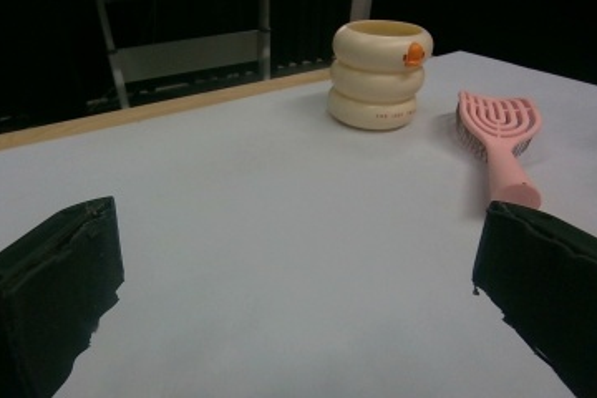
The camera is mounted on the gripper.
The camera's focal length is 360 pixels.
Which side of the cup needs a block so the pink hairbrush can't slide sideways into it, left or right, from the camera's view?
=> Right.
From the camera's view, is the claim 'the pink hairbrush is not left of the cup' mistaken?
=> No.
